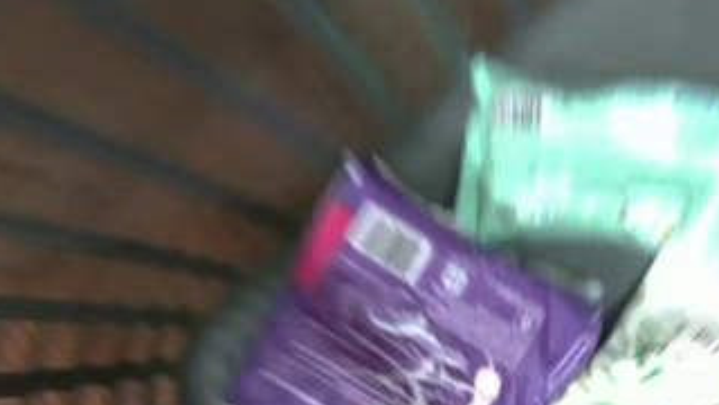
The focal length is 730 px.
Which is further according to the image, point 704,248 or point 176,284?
point 176,284

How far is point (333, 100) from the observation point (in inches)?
11.59

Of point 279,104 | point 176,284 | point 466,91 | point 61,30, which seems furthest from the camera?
point 466,91

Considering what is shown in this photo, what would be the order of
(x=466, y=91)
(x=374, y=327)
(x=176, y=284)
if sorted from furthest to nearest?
(x=466, y=91), (x=176, y=284), (x=374, y=327)

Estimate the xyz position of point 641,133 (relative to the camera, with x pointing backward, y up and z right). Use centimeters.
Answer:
(-31.1, 3.0, 12.4)

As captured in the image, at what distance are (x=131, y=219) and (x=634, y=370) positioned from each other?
207 mm

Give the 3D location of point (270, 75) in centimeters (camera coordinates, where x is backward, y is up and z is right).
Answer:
(-25.8, 4.2, -2.9)

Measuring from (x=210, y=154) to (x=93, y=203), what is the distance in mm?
43

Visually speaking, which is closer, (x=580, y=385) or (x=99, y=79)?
(x=99, y=79)

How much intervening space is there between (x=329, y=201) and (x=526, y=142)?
9.2cm

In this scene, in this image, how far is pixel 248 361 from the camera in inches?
12.34

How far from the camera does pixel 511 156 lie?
0.329m

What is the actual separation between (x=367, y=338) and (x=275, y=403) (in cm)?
4.9

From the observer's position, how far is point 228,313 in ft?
1.231

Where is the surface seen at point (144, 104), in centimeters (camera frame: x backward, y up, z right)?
(-23.2, 2.8, -6.3)

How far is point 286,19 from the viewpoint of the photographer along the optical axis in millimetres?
241

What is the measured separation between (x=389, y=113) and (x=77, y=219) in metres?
0.139

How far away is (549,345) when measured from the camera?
0.281 meters

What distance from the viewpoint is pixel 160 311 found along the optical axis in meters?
0.336

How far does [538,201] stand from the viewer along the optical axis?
1.054 feet

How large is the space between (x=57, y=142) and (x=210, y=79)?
0.049 m

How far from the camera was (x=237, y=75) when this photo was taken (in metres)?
0.248

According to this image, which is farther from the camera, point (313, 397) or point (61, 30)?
point (313, 397)
